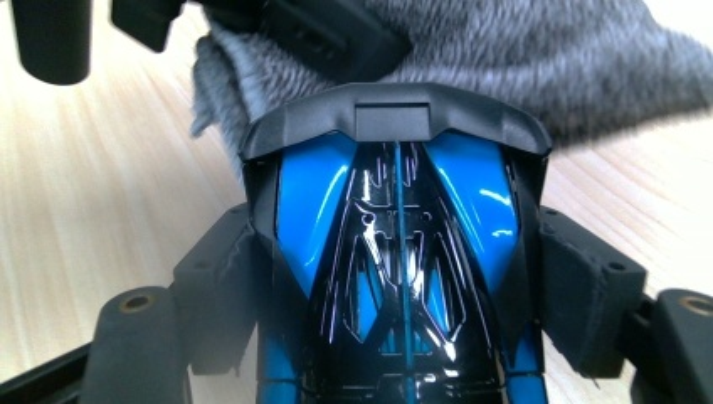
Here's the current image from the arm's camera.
(1) How far into the scene is the cloth at column 547, row 58, counting from the camera? A rough figure will do.
Solution: 4 in
(2) Depth-wise, which is further back, the spot at column 671, row 228 or the spot at column 426, row 347?
Solution: the spot at column 671, row 228
(3) Depth to the car at column 396, row 209, please. A rough figure will do.
Solution: 3 in
